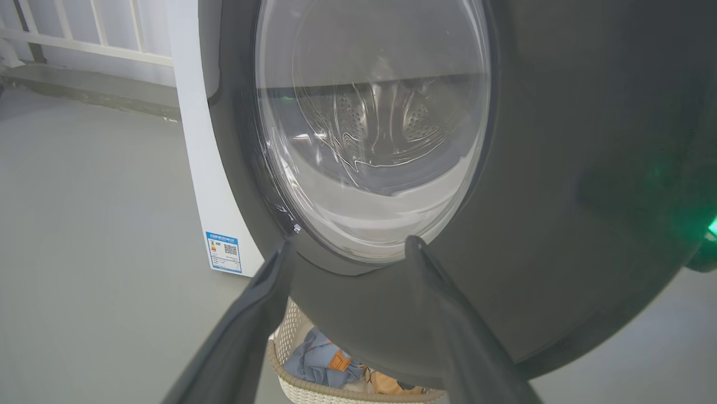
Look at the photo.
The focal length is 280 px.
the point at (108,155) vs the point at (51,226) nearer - the point at (51,226)
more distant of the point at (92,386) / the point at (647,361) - the point at (647,361)
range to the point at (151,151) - 100.5 centimetres
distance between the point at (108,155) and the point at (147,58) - 52.0 centimetres
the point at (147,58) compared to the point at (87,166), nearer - the point at (87,166)
